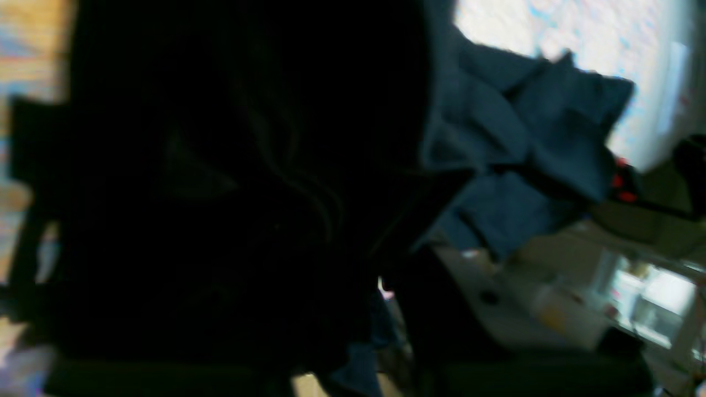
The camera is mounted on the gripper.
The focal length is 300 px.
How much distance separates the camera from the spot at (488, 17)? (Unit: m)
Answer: I'd estimate 0.246 metres.
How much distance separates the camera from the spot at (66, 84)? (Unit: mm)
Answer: Roughly 101 millimetres.
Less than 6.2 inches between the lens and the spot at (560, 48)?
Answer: no
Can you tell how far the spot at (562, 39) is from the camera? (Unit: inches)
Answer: Maybe 12.5 inches.
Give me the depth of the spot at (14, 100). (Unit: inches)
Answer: Close to 3.8 inches.
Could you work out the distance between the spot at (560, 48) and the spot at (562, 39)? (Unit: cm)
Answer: ~1.0 centimetres
